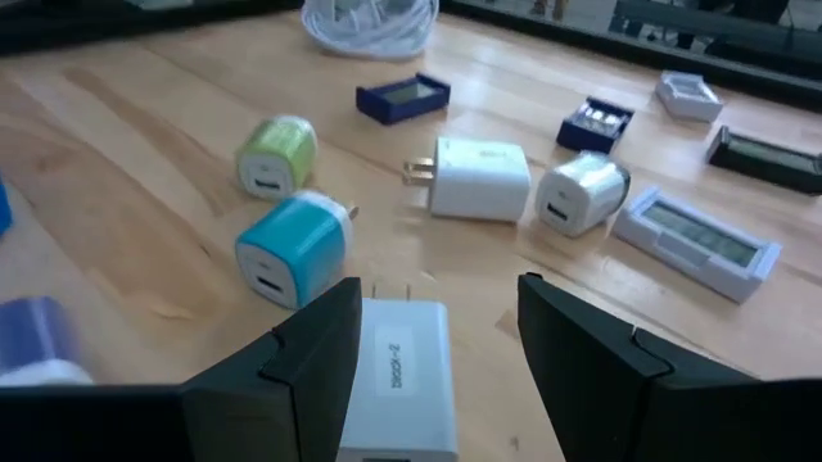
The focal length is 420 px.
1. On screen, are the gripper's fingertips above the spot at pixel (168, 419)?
yes
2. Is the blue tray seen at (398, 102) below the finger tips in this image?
no
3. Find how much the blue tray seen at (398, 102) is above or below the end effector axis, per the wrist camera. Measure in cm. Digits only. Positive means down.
-3.7
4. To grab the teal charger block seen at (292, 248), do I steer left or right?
left
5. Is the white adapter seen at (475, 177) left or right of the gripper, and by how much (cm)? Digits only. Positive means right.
2.0
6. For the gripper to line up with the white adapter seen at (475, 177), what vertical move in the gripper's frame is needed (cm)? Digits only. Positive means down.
-1.0
